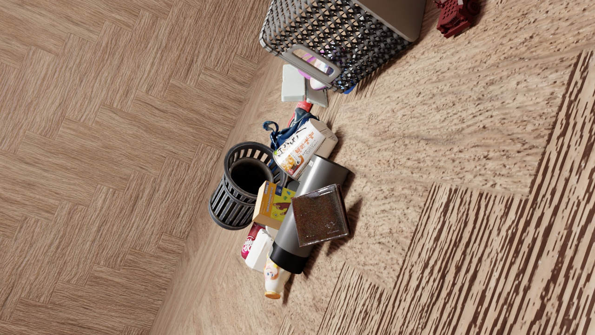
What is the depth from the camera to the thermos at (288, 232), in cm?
89.5
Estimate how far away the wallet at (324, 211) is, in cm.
81.0
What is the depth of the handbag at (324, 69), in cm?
117.9
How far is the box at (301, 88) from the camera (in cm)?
123.7
